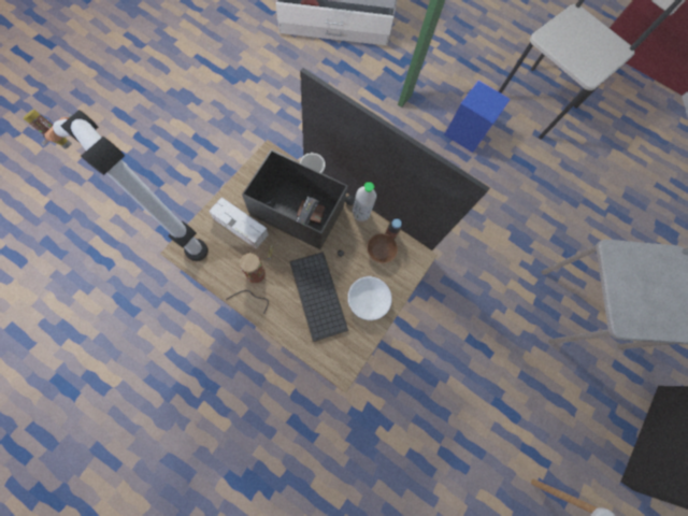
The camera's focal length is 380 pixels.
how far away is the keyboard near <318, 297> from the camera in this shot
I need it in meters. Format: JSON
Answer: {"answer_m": 1.35}
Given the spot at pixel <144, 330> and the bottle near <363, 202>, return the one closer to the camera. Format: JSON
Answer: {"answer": "bottle near <363, 202>"}
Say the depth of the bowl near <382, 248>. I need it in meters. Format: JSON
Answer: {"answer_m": 1.43}
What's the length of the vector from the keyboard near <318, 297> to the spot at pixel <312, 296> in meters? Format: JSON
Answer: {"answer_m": 0.02}
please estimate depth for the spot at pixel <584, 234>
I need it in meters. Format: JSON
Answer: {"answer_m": 2.22}
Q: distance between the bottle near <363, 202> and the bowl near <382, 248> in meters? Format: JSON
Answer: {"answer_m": 0.21}
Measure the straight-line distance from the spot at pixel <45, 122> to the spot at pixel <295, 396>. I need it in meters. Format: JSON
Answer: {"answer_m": 1.43}
